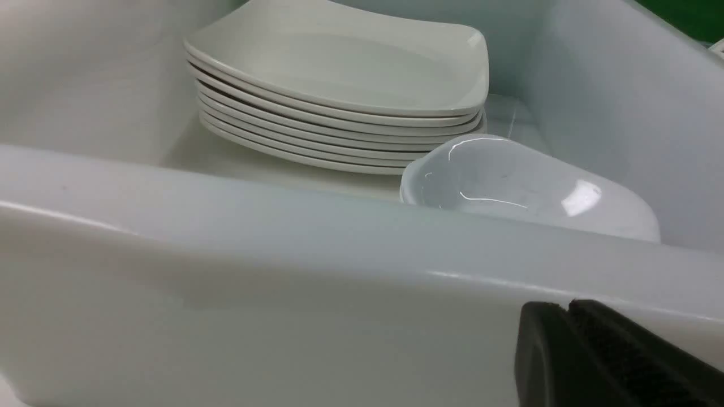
depth at the surface at 232,139 - 38.4 cm
the surface at 498,53 rearward offset from the surface at 385,130 - 21.8 cm
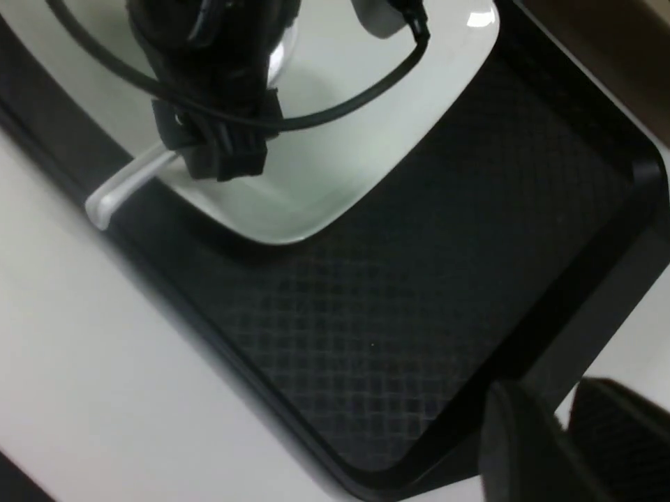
depth at the surface at 378,338 - 35.4 cm
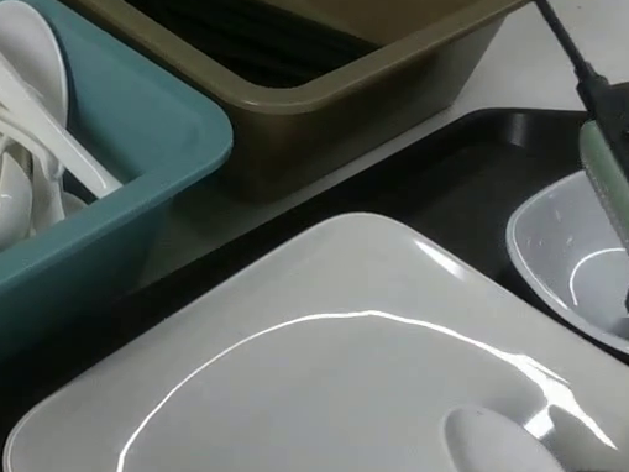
depth at the surface at 220,185 - 56.5 cm
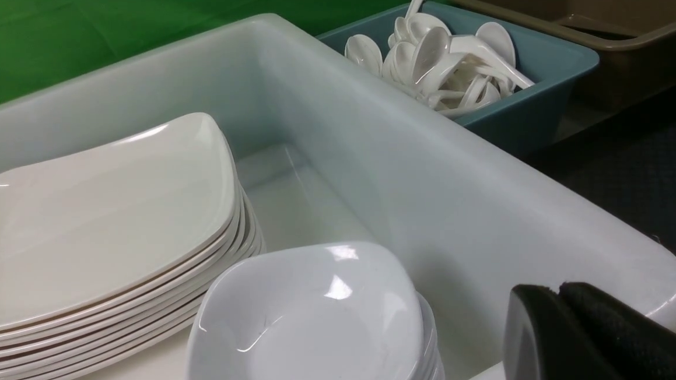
depth at the surface at 58,351 - 36.0 cm
